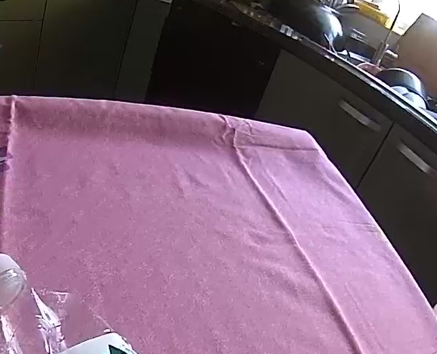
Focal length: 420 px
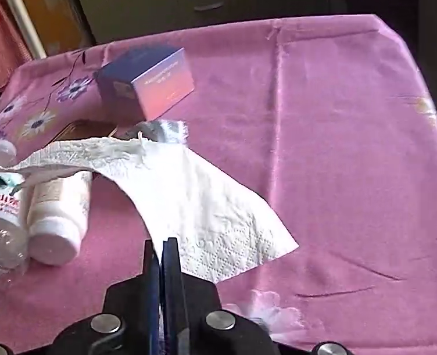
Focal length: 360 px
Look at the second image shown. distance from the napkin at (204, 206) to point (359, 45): 36.1 centimetres
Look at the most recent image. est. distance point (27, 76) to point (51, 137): 25.4 centimetres
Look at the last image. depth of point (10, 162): 32.5 centimetres
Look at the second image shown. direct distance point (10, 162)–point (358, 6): 143.3 centimetres
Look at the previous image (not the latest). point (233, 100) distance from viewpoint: 131.9 centimetres
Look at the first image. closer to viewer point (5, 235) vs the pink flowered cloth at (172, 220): Point (5, 235)
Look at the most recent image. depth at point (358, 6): 128.8 centimetres
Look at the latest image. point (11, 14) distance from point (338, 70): 125.4 centimetres
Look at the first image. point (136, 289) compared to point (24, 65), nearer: Point (136, 289)
